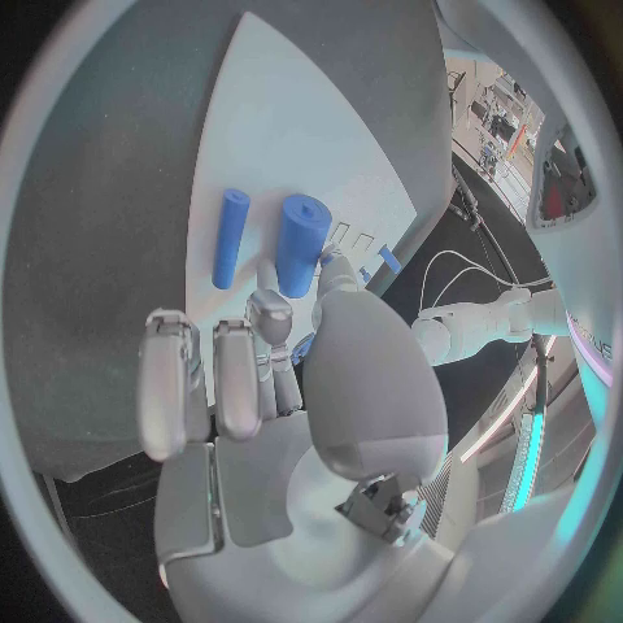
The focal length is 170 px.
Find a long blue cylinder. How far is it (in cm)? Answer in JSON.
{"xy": [234, 210], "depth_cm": 7.6}
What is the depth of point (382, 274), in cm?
45.5
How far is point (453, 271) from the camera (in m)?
0.58
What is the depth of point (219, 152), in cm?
6.6
